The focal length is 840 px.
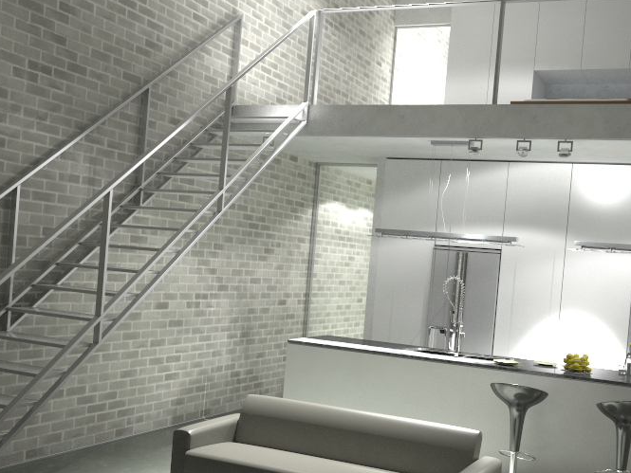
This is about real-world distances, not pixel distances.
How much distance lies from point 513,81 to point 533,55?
0.41 m

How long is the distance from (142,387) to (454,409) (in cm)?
288

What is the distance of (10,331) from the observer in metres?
6.34

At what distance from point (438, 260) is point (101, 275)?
14.7 feet

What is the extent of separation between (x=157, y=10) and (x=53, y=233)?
3.08 m

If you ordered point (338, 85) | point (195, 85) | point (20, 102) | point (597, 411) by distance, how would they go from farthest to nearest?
point (338, 85), point (195, 85), point (597, 411), point (20, 102)

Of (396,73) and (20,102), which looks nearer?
(20,102)

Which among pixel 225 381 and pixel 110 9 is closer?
pixel 110 9

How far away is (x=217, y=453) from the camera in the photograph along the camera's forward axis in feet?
18.3

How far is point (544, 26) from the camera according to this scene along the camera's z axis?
11141 mm

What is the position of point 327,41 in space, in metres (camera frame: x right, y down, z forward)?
(0.16, -2.50, 10.90)

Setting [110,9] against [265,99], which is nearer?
[110,9]

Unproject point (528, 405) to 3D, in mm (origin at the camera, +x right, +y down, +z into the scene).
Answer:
(1660, 1318, 6478)

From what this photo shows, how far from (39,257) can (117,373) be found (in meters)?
1.45

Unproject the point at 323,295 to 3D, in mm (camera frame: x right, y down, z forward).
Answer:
(98, 749, 10676)

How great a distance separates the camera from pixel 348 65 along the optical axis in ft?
37.8

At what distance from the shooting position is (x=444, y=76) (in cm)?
1261

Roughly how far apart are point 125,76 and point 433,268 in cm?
395

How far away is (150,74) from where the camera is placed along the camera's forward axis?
7.68m

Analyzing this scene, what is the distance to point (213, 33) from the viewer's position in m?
8.50

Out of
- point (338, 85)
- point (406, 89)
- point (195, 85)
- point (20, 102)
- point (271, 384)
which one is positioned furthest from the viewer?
point (406, 89)

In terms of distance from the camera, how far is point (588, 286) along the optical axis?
28.4 ft

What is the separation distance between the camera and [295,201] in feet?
34.0
